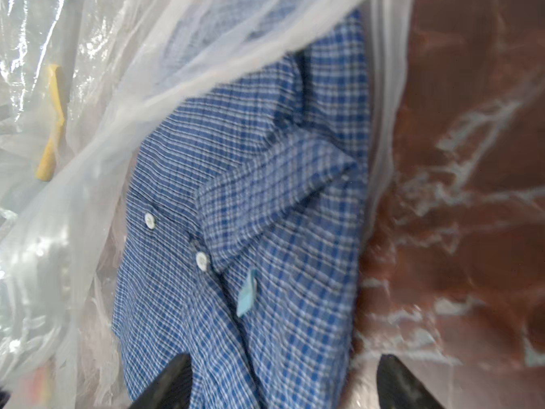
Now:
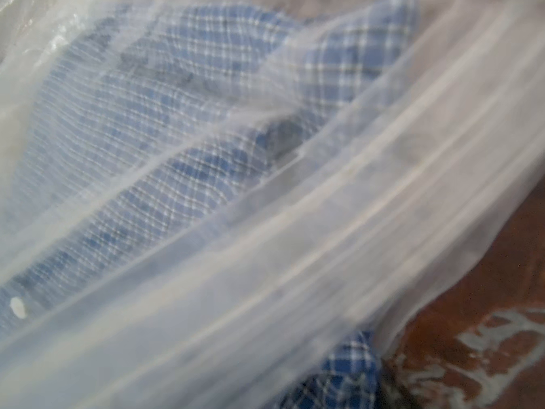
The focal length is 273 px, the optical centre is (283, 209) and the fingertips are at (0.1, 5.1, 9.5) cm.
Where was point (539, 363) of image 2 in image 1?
[494, 142]
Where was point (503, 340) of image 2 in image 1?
[466, 135]
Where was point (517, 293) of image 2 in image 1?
[474, 97]
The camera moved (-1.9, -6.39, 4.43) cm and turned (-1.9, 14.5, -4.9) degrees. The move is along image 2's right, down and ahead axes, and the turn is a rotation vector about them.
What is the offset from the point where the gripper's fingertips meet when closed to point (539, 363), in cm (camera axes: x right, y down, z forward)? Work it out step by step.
In image 1: (494, 142)
Lens distortion: small, but non-square pixels can throw off triangulation
Depth by eye ≈ 7.9 cm
Right of the camera ≈ 7.4 cm
Down from the camera ≈ 4.2 cm
From the fingertips = (right, down, depth) − fingertips = (7.4, 4.2, 7.9) − (0.1, 5.1, 9.5) = (7.3, -0.9, -1.6) cm
Between the fingers? no
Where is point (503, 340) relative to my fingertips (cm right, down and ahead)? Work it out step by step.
In image 1: (466, 135)
Lens distortion: small, but non-square pixels can throw off triangulation
Depth by eye ≈ 8.2 cm
Right of the camera ≈ 6.7 cm
Down from the camera ≈ 3.7 cm
From the fingertips = (right, down, depth) − fingertips = (6.7, 3.7, 8.2) − (0.1, 5.1, 9.5) = (6.6, -1.4, -1.3) cm
Between the fingers? no
